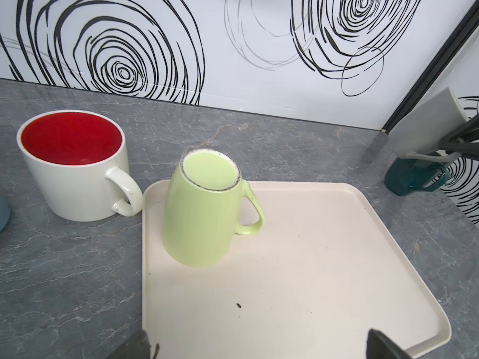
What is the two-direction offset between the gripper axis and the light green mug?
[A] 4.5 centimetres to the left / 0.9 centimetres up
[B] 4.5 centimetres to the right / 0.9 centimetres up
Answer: A
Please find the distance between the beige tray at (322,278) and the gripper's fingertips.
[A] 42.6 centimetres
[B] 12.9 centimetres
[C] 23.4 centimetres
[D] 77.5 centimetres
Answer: C
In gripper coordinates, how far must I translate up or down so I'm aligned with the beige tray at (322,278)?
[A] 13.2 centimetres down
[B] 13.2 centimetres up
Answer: A
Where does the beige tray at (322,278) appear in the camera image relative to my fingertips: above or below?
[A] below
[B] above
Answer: B
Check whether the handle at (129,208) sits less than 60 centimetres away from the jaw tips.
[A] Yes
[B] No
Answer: A
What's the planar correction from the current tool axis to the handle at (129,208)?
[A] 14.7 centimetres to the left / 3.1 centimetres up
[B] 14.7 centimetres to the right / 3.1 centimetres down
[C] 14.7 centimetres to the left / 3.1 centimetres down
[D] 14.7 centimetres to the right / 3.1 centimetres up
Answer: C
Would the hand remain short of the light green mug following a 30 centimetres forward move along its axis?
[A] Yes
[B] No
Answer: B
